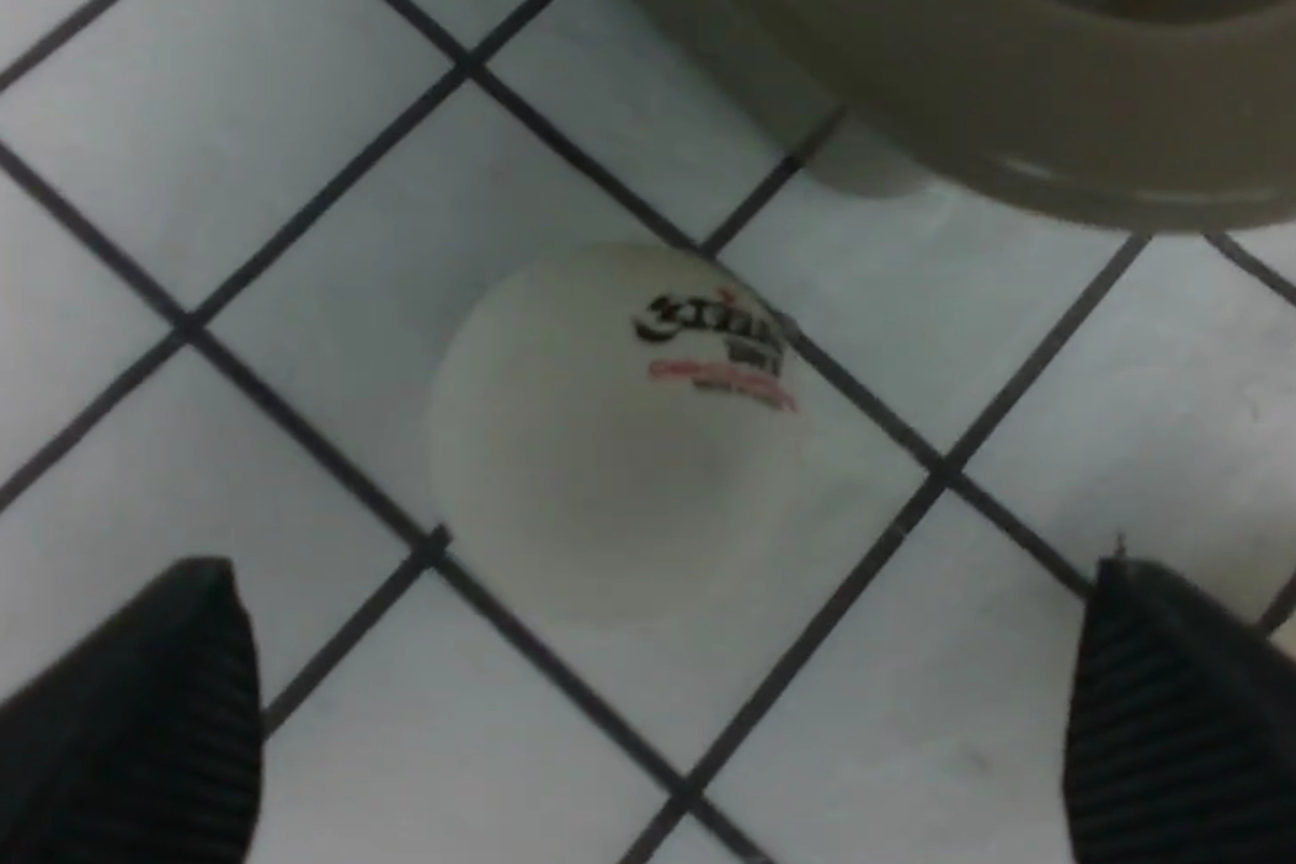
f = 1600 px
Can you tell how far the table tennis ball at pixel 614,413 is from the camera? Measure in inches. 6.4in
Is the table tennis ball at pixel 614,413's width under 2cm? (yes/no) no
